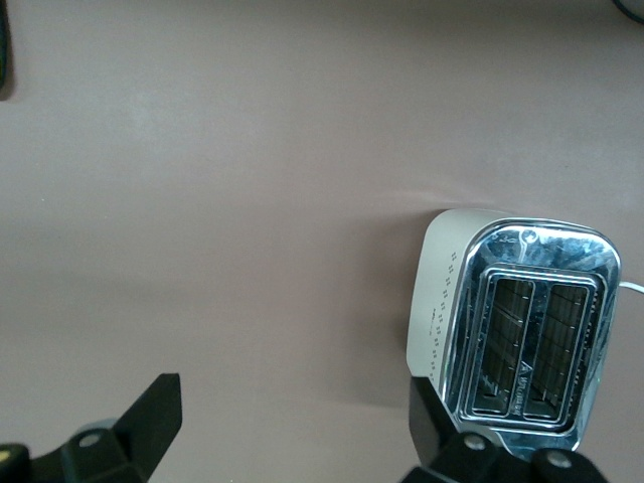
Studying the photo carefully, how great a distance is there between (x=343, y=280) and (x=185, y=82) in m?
0.335

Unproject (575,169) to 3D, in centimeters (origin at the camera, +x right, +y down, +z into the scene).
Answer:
(33.8, -9.9, 52.0)

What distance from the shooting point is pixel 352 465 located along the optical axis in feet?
1.919

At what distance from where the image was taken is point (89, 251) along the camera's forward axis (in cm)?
53.6

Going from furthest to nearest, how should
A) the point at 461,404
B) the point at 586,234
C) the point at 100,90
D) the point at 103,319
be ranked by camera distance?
1. the point at 103,319
2. the point at 100,90
3. the point at 461,404
4. the point at 586,234

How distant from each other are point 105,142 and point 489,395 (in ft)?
1.823

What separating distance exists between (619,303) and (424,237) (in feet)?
0.982

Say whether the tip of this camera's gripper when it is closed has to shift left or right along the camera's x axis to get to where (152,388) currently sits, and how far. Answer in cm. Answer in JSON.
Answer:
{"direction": "left", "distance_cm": 4.9}

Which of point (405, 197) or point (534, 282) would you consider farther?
point (405, 197)

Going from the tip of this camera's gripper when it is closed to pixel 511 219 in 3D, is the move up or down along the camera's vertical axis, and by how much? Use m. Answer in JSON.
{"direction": "up", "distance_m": 0.081}

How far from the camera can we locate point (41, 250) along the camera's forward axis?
53.5 centimetres

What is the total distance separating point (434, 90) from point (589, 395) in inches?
15.34

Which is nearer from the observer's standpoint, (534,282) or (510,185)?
(534,282)

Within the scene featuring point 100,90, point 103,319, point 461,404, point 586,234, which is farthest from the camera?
point 103,319

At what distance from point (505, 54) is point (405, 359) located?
0.432 meters

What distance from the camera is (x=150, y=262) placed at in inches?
21.19

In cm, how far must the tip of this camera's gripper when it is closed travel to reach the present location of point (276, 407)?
44.9

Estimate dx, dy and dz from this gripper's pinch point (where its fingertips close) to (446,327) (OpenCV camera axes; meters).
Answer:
(0.130, 0.023, 0.218)

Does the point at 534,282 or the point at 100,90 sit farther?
the point at 100,90

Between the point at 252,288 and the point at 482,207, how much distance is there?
0.335 m

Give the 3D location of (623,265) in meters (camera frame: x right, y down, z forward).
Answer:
(0.418, 0.031, 0.539)

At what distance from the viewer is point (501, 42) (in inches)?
19.55

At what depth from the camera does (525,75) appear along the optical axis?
502 millimetres

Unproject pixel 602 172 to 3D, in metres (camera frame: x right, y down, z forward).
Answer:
(0.375, -0.095, 0.520)

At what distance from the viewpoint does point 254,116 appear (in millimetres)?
509

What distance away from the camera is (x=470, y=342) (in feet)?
1.208

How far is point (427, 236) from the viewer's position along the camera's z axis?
0.508m
